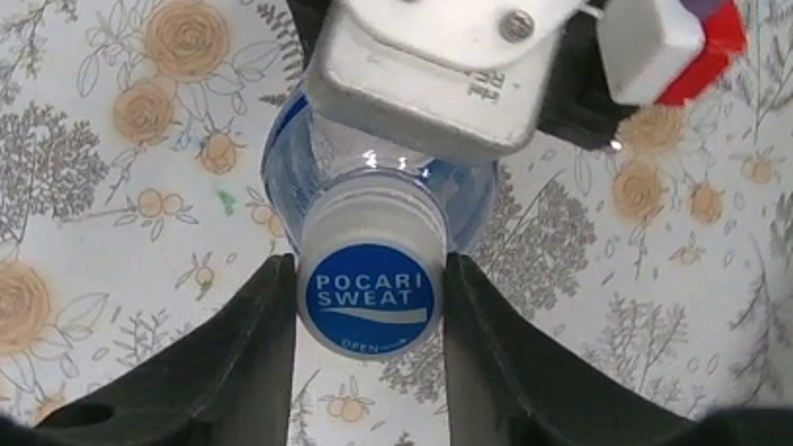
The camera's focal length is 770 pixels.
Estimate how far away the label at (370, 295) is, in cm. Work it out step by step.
Actual size ≈ 1.9 cm
Endpoints: (364, 352), (377, 246)
Size in pixels = √((377 - 364)² + (352 - 246)²) = 107 px
Distance from the camera = focal length × actual size / size in pixels = 770 × 1.9 / 107 = 13.7 cm
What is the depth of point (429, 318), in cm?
10.8
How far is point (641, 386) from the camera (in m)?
0.387
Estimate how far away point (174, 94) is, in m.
0.361
